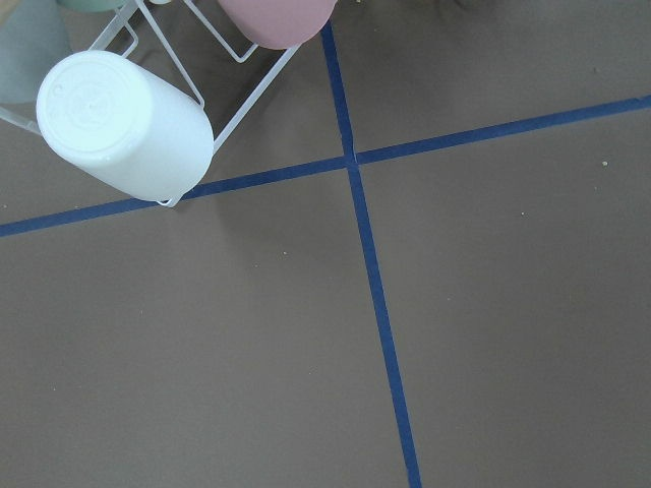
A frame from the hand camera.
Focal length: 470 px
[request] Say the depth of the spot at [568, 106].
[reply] about 14.9 inches
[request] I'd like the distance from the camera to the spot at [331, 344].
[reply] about 15.1 inches
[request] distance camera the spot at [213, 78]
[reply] about 15.3 inches
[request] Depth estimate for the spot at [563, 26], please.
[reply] about 15.0 inches
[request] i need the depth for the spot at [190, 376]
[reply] about 15.3 inches
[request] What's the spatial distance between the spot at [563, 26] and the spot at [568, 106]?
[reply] about 2.5 inches
